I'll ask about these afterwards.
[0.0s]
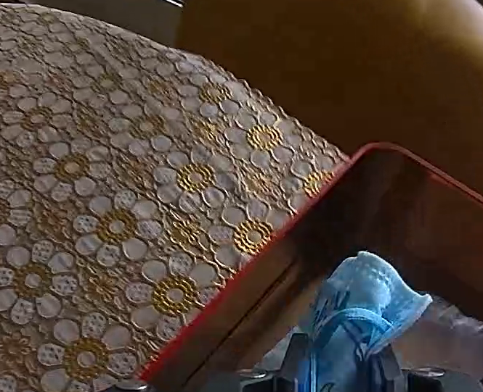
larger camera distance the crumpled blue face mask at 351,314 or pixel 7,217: pixel 7,217
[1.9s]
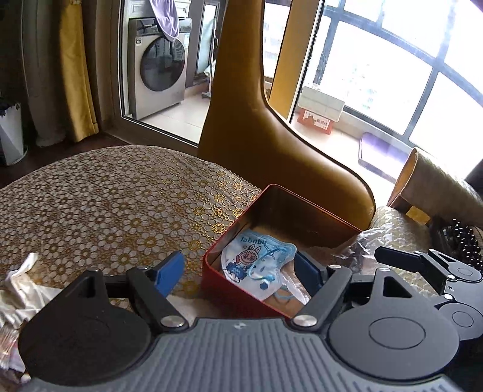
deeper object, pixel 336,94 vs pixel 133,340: pixel 336,94
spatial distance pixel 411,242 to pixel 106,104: 166.7 cm
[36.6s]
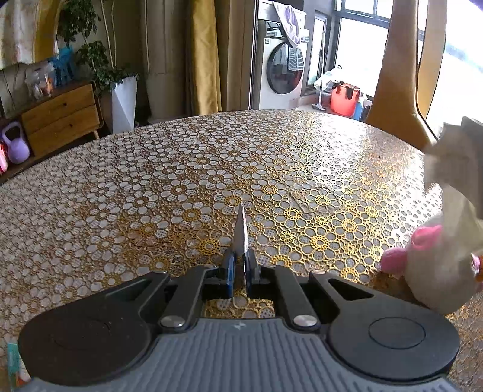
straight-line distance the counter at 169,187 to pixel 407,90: 78.4 cm
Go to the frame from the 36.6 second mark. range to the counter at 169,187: 25.9 cm
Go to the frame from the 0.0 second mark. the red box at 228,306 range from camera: 16.5 cm
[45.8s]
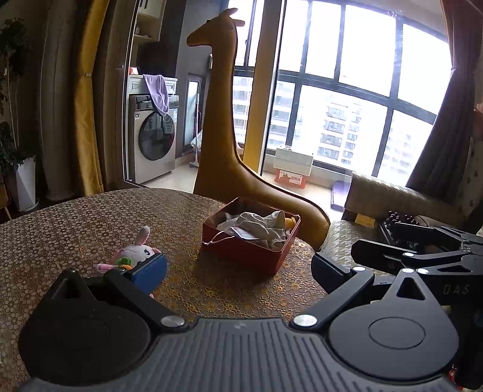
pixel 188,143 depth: 253.3 cm
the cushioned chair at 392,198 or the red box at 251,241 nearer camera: the red box
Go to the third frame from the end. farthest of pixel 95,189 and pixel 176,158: pixel 176,158
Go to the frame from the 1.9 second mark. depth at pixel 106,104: 118.3 cm
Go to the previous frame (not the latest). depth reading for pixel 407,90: 53.2 cm
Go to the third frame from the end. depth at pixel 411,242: 44.5 cm
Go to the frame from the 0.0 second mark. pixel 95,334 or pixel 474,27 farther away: pixel 474,27
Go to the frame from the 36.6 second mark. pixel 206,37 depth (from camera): 107.9 cm
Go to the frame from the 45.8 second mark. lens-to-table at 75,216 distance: 50.3 cm
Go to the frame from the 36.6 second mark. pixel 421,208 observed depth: 25.1 cm
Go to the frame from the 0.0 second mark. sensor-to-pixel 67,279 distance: 22.7 cm
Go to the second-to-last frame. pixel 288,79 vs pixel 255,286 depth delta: 155.4 cm
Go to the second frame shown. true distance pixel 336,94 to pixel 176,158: 194.2 cm
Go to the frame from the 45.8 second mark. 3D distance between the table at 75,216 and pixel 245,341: 64.2 cm
